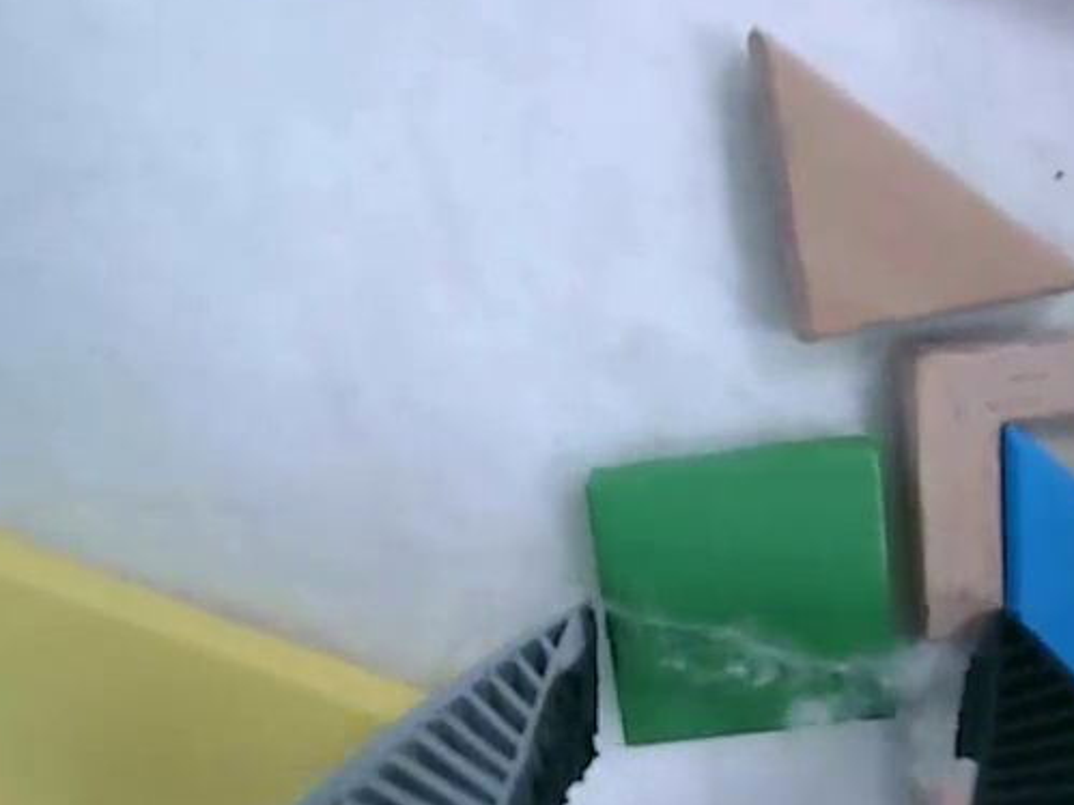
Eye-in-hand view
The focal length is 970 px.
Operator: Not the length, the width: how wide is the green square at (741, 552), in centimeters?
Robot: 3.5 cm
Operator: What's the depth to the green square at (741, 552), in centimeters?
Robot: 11.6 cm
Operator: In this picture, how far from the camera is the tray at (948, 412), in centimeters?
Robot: 11.7 cm
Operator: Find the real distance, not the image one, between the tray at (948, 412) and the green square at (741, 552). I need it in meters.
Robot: 0.030 m
